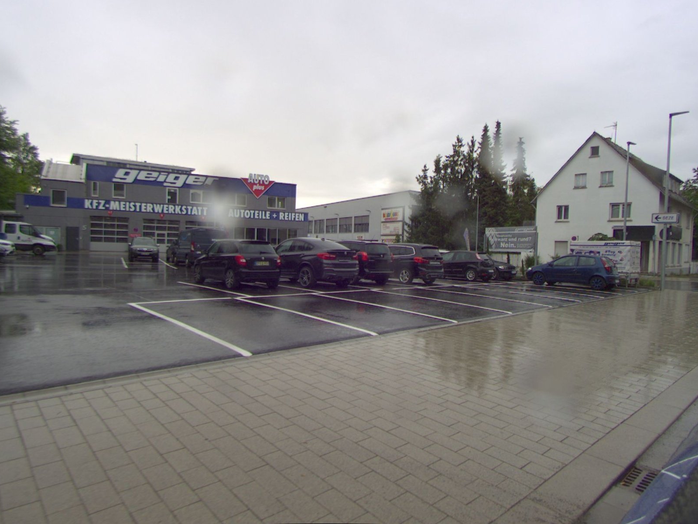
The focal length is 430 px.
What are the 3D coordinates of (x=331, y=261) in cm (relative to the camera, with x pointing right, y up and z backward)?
(-57, 2, -1376)

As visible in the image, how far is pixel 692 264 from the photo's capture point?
148 feet

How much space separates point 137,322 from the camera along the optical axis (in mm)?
6839

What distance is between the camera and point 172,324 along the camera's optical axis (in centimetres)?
693

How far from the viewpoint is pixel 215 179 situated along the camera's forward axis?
48458 mm

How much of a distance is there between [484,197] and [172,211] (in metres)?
32.9

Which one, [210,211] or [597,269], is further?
[210,211]

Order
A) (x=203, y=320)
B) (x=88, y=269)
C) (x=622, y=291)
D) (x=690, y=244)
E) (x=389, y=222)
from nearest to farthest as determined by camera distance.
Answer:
(x=203, y=320), (x=622, y=291), (x=88, y=269), (x=690, y=244), (x=389, y=222)

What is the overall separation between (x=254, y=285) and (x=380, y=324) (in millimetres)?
6999

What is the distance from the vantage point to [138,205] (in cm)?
4117

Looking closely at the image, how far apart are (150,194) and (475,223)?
1400 inches

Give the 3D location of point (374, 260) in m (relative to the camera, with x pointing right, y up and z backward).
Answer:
(0.91, 0.05, -15.92)

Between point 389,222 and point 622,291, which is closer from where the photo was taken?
point 622,291

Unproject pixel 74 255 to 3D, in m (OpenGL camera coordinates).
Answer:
(-25.25, 0.61, -38.64)

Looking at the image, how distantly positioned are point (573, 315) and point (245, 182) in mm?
44263

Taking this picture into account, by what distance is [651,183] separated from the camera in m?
35.9

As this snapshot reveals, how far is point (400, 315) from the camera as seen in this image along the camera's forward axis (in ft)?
29.7

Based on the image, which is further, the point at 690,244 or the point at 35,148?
the point at 35,148

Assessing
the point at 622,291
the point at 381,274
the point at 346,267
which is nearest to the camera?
the point at 346,267

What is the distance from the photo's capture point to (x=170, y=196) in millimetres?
50601

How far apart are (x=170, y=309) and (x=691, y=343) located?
31.7ft

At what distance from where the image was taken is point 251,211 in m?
46.7

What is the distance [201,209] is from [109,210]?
335 inches
